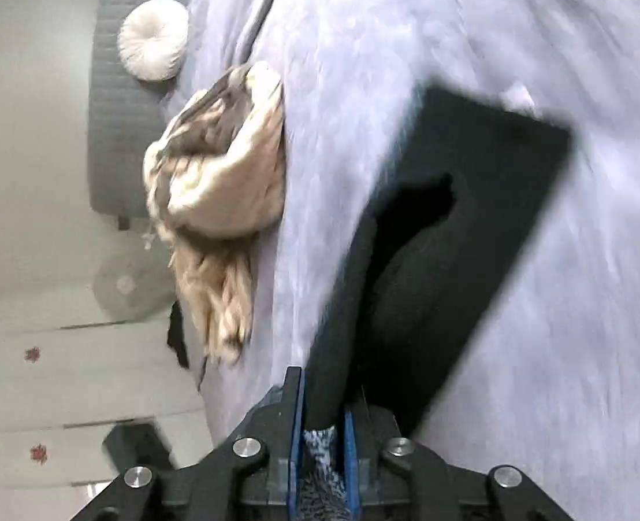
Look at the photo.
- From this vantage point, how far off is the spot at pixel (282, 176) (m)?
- About 0.466 m
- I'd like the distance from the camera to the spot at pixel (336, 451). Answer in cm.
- About 9.0 cm
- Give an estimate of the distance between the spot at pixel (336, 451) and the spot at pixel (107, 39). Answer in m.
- About 1.640 m
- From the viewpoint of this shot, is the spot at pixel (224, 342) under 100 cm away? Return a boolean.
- True
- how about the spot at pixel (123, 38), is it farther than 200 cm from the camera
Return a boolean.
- False
